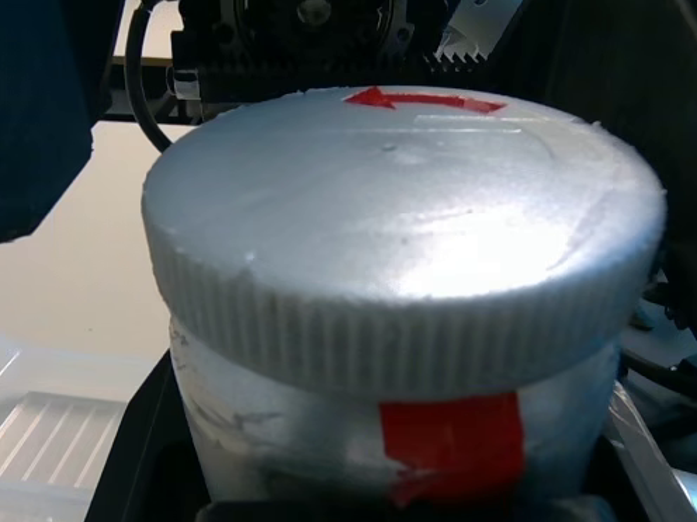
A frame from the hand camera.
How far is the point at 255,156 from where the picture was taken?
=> 7.0 centimeters
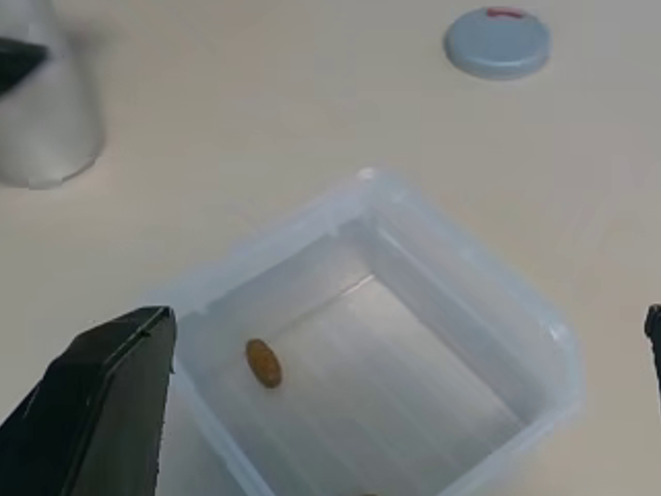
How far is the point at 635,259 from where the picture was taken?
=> 30.1 centimeters
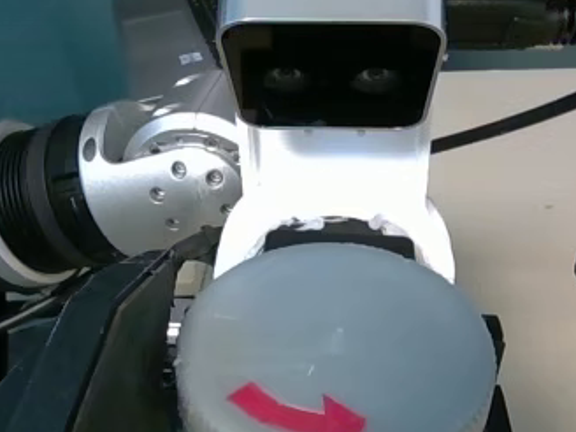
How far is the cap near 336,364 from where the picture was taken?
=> 10.5 centimeters
